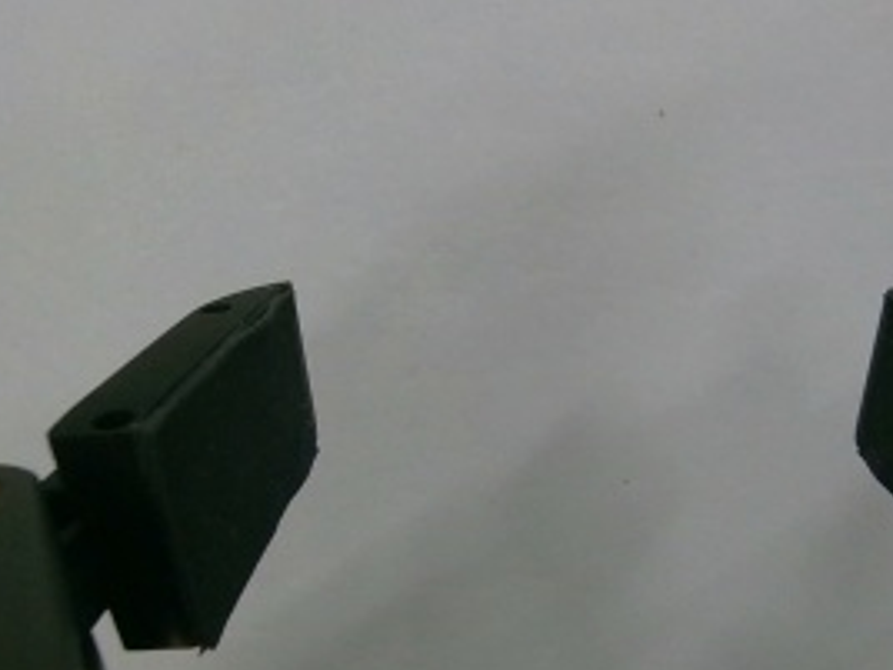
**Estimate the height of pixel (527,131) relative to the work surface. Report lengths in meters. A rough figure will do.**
0.00m

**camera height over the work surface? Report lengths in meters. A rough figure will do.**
0.13m

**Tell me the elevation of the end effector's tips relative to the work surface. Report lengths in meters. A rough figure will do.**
0.04m

